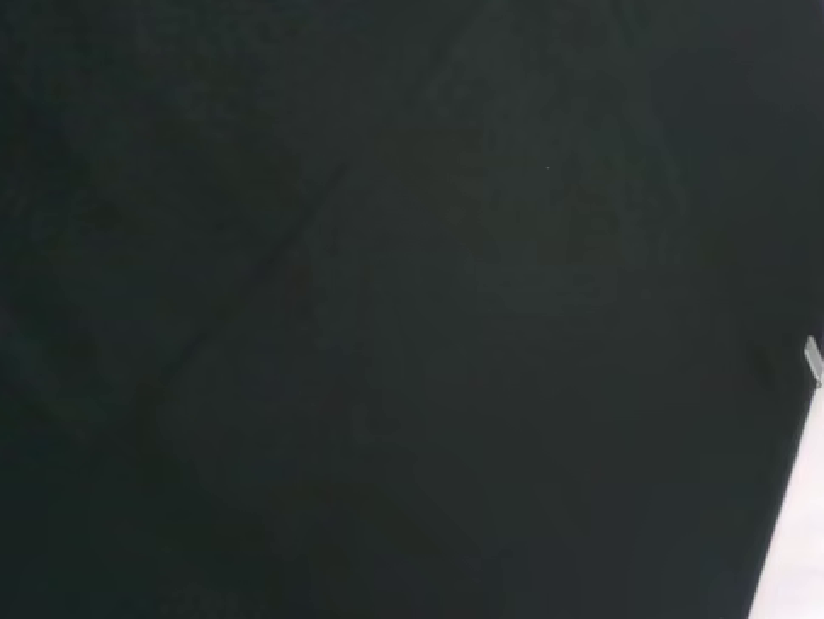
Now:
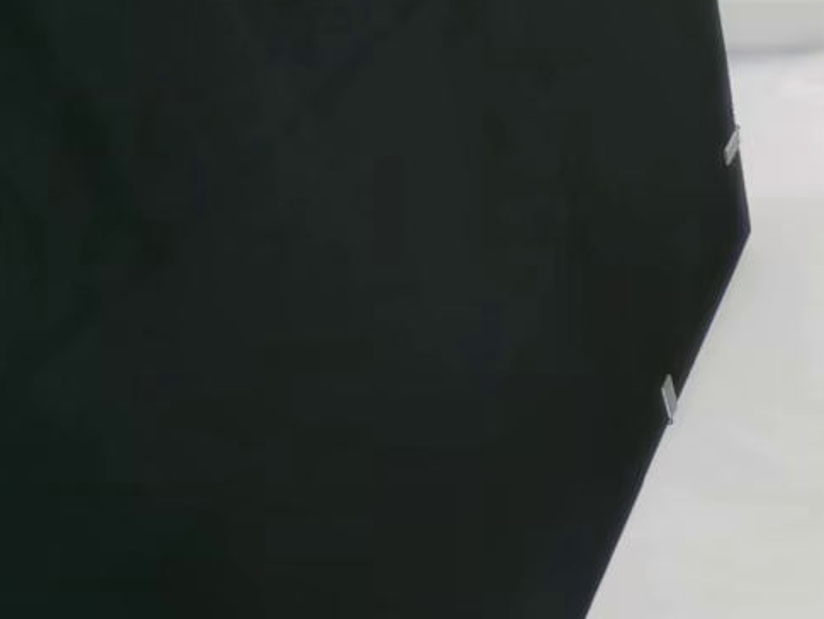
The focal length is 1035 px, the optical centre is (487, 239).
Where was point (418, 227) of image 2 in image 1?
[525, 213]
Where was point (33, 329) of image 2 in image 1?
[157, 354]
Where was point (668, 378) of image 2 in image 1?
[810, 339]
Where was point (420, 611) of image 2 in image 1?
[580, 601]
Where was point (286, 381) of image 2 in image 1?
[411, 382]
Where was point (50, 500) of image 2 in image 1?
[195, 521]
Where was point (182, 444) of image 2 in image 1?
[317, 454]
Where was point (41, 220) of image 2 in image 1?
[151, 248]
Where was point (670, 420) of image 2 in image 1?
[818, 383]
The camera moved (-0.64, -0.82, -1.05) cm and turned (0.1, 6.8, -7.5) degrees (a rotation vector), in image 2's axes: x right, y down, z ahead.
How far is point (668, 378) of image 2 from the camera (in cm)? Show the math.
Match in image 1: (810, 339)
Lens distortion: small
With the camera's turn undone = (810, 339) rotated by (-0.1, -6.8, 7.5) degrees = (665, 370)
Shift in y = 370 - 378 = -8 px, too small to triangulate
Estimated depth ≈ 92.0 cm
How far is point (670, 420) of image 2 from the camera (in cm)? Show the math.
Match in image 1: (818, 383)
Lens distortion: small
With the camera's turn undone = (818, 383) rotated by (-0.1, -6.8, 7.5) degrees = (667, 414)
Shift in y = 414 - 420 = -6 px, too small to triangulate
Estimated depth ≈ 92.2 cm
